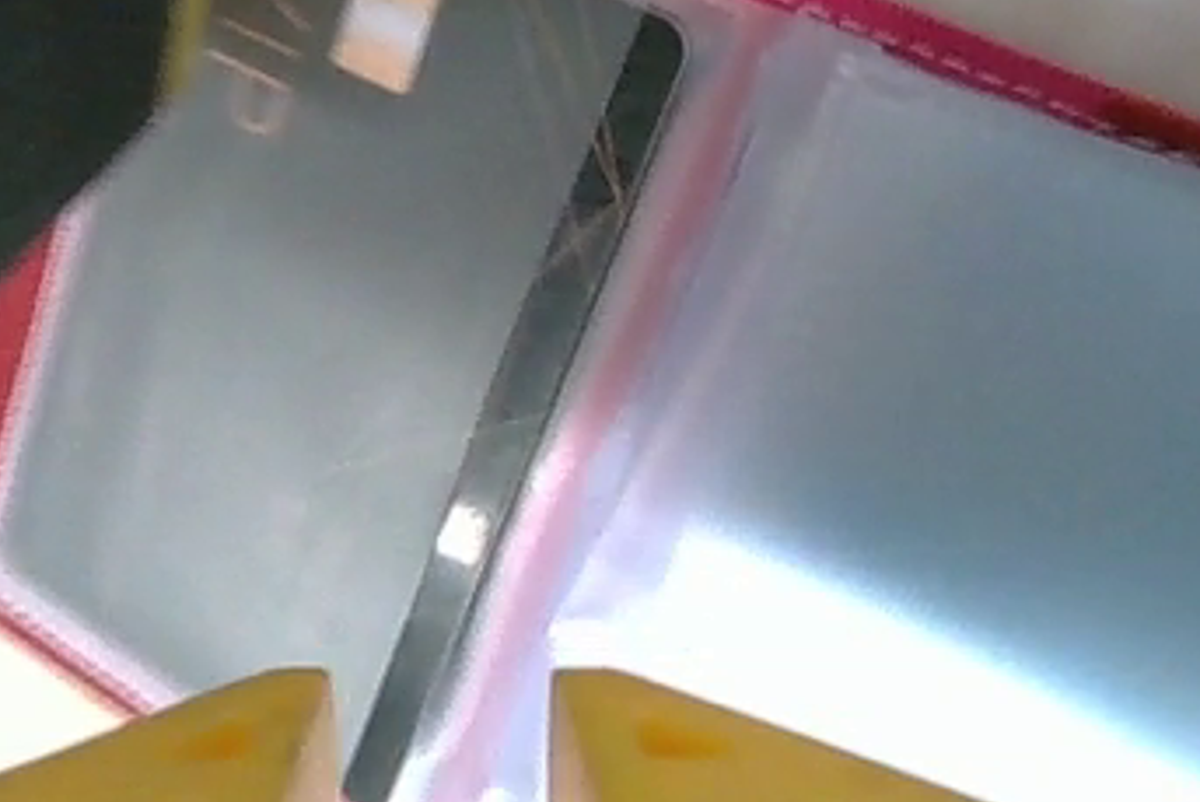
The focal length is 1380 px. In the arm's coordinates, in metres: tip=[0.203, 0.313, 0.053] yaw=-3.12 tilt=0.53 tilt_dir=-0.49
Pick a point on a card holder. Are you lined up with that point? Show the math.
Card holder: pixel (1135, 411)
Spot straight below the gripper: (654, 496)
Error right in the picture ≈ 0.040 m
Error up in the picture ≈ 0.014 m
Picture right, in the arm's axes = (cos(yaw), sin(yaw)) = (cos(-3.12), sin(-3.12)) = (-1.000, -0.022)
Picture up, in the arm's axes = (-sin(yaw), cos(yaw)) = (0.022, -1.000)
Move = error right × picture right + error up × picture up = 0.040 × (-1.000, -0.022) + 0.014 × (0.022, -1.000) = (-0.040, -0.015) m
Goal = tip + move = (0.203, 0.313) + (-0.040, -0.015) = (0.163, 0.298) m
Distance to move = √((-0.040)² + (-0.015)²) = 0.043 m
Lined up (within 0.02 m)? 0.043 ≥ 0.02, so no
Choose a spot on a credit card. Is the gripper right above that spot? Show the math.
Credit card: pixel (330, 306)
Spot straight below the gripper: (654, 496)
Error right in the picture ≈ -0.036 m
Error up in the picture ≈ 0.015 m
Picture right, in the arm's axes = (cos(yaw), sin(yaw)) = (cos(-3.12), sin(-3.12)) = (-1.000, -0.022)
Picture up, in the arm's axes = (-sin(yaw), cos(yaw)) = (0.022, -1.000)
Move = error right × picture right + error up × picture up = -0.036 × (-1.000, -0.022) + 0.015 × (0.022, -1.000) = (0.036, -0.014) m
Goal = tip + move = (0.203, 0.313) + (0.036, -0.014) = (0.239, 0.299) m
Distance to move = √(0.036² + (-0.014)²) = 0.039 m
Lined up (within 0.02 m)? 0.039 ≥ 0.02, so no
